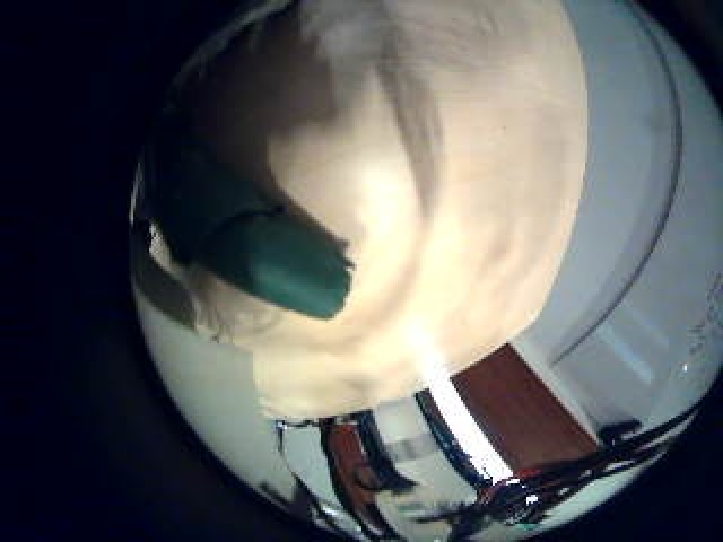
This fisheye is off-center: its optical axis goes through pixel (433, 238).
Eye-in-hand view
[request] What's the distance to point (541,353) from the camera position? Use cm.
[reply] The depth is 104.2 cm.
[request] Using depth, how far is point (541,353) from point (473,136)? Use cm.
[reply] Around 161.2 cm, point to point.
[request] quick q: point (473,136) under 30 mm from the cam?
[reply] no
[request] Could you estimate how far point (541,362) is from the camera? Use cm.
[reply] Depth: 100.8 cm.
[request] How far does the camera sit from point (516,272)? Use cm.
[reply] 14.7 cm or so.
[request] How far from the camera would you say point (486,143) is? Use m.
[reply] About 0.075 m.
